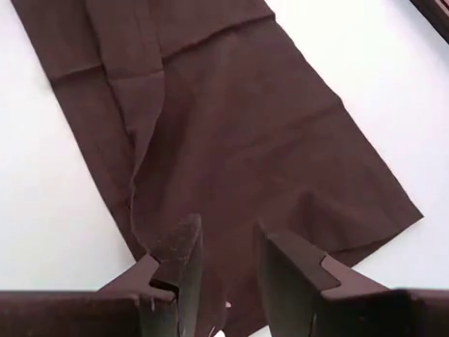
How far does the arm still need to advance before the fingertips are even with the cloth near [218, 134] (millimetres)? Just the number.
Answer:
159
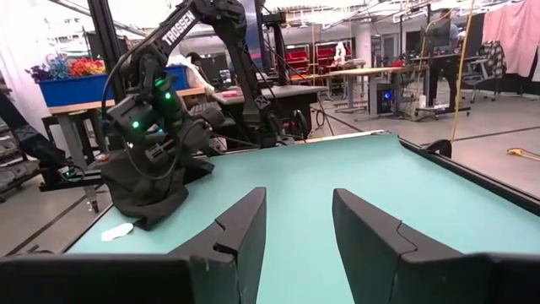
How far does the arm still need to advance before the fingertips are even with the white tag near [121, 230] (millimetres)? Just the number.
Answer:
274
